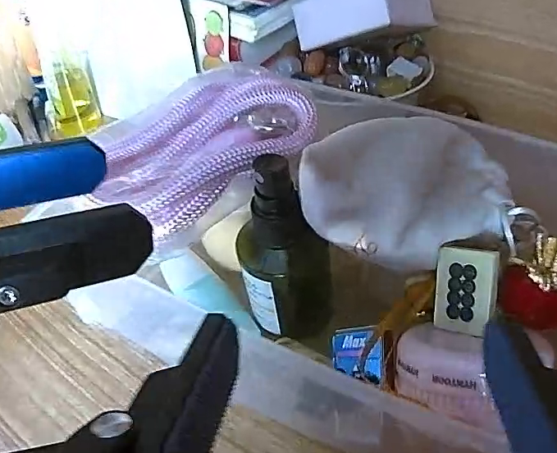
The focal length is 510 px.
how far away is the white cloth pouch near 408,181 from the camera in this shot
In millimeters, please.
182 millimeters

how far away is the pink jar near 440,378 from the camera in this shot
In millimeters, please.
161 millimeters

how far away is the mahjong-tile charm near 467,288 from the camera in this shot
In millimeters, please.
183 millimeters

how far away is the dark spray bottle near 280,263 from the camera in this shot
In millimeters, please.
214 millimeters

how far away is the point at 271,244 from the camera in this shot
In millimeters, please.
216 millimeters

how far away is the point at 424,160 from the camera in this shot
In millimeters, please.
189 millimeters

